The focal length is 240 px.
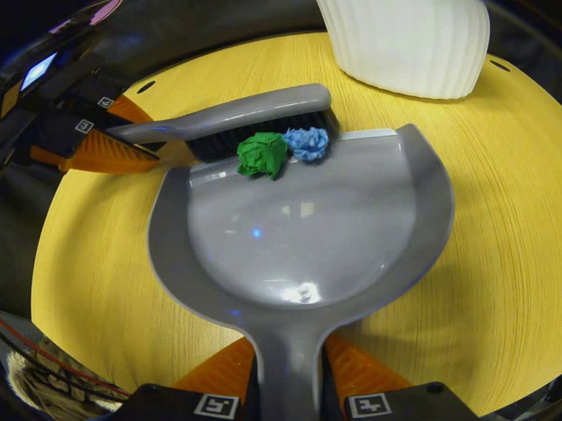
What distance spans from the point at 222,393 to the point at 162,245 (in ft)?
0.401

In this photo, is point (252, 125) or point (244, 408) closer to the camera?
point (244, 408)

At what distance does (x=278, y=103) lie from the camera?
0.513 ft

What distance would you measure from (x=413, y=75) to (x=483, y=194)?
145 mm

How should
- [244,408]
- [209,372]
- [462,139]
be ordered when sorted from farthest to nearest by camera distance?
[462,139] > [209,372] > [244,408]

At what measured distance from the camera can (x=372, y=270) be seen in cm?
13.8

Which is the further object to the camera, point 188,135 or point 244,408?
point 188,135

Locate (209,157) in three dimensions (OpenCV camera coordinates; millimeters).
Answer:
(-63, -54, 198)

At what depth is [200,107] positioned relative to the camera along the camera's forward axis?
0.293 m

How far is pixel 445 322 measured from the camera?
105 mm

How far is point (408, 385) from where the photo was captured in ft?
0.200

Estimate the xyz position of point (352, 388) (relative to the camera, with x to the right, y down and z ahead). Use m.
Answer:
(0.029, 0.081, 0.067)

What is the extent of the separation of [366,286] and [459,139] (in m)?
0.176

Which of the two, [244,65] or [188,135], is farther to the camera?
[244,65]

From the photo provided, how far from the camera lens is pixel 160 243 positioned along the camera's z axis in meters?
0.154

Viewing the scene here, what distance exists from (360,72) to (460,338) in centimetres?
29.0

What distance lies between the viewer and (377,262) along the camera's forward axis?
0.459 ft

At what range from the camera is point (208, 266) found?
16.7 cm

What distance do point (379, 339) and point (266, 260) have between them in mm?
98

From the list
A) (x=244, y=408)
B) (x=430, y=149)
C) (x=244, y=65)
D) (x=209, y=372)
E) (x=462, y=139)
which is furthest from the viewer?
(x=244, y=65)

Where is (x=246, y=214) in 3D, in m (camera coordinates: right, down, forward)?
(-0.026, 0.004, 0.182)

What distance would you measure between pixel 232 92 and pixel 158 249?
0.861 feet

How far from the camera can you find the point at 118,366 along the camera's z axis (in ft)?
0.479
